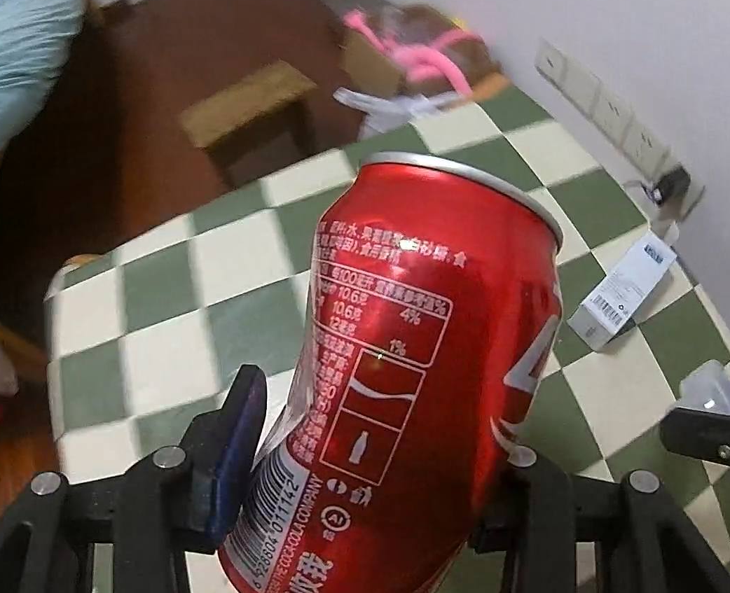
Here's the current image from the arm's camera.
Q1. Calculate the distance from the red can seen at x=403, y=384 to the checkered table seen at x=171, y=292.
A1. 31.5cm

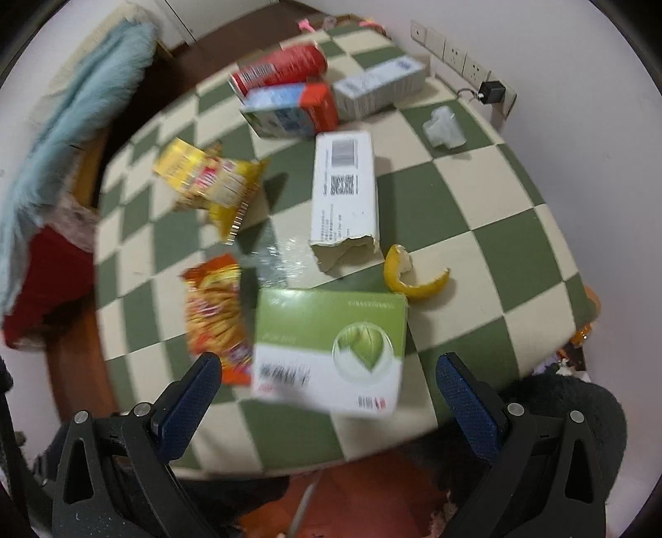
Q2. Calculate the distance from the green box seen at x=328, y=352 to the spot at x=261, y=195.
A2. 16.4cm

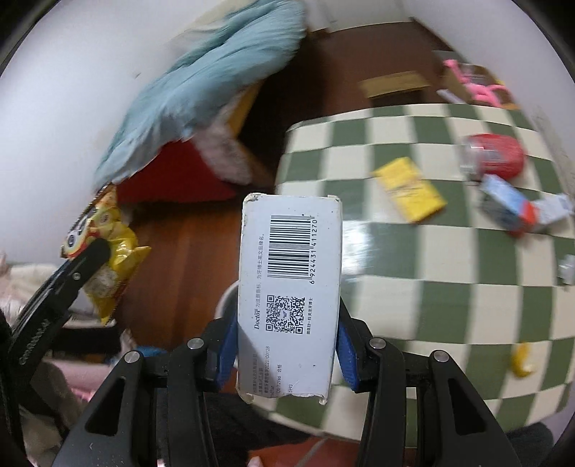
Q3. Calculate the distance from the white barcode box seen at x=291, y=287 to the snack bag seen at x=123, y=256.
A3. 13.1cm

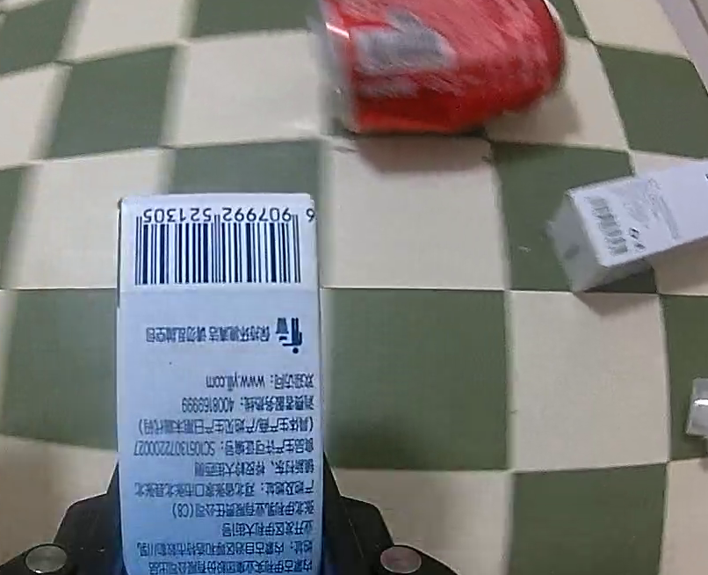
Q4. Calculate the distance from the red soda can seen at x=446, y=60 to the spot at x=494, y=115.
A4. 4.1cm

